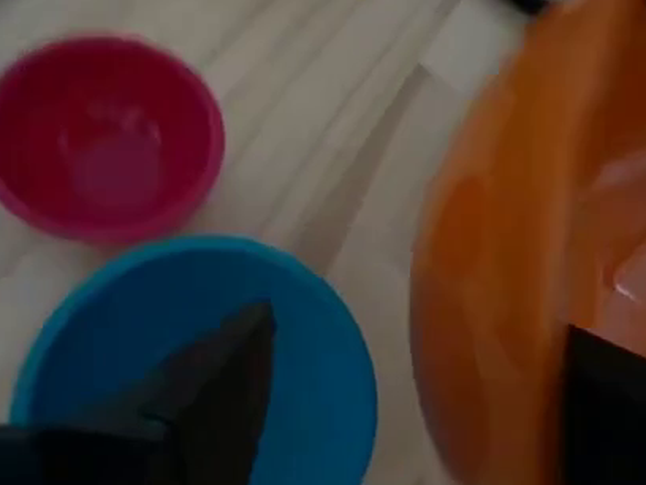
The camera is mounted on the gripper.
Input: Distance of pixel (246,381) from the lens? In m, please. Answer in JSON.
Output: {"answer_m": 0.083}
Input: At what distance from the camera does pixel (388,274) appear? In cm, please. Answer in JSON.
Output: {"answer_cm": 33.4}
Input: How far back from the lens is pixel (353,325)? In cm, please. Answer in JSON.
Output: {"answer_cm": 26.2}
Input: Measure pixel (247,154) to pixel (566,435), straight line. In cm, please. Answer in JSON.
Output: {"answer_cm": 28.7}
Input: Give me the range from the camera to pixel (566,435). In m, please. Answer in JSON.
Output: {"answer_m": 0.078}
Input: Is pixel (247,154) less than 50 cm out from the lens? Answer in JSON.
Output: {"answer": true}
